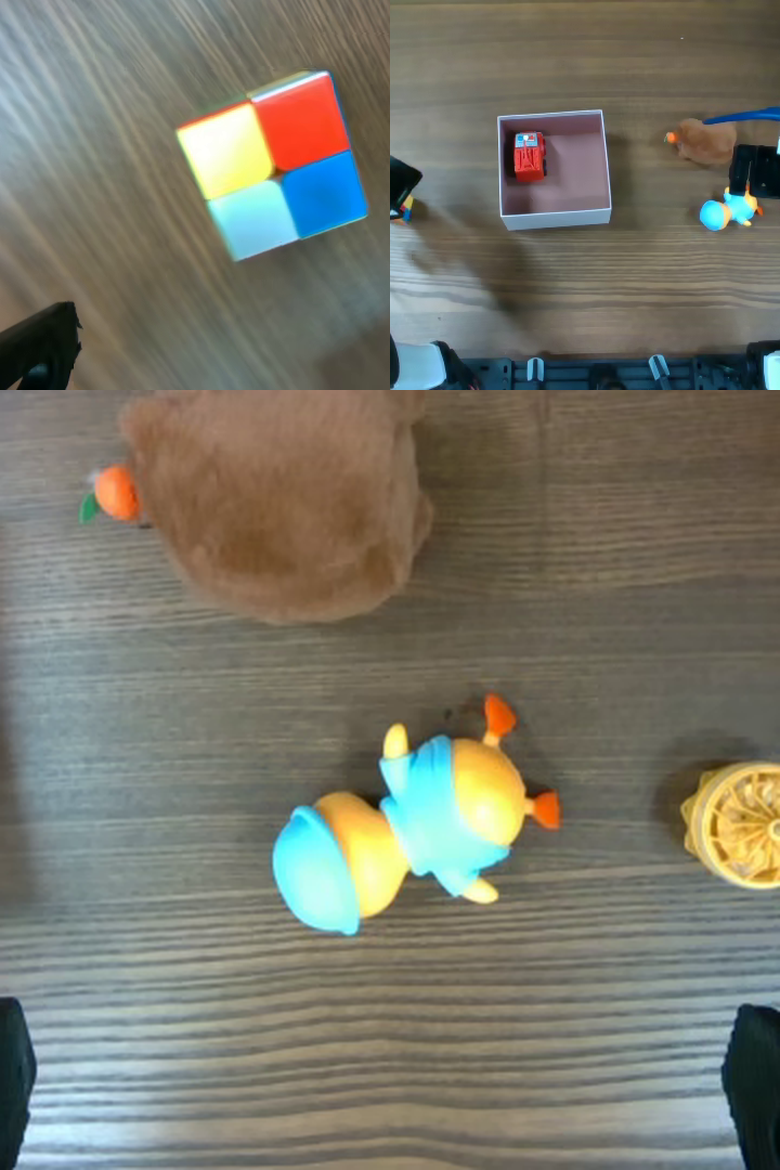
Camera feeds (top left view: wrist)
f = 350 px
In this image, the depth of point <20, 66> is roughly 16.1cm.
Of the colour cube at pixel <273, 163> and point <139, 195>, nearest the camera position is the colour cube at pixel <273, 163>.
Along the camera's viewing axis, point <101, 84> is 15.9cm out.
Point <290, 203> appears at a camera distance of 11.4cm.
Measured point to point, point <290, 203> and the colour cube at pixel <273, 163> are 1.5cm apart.
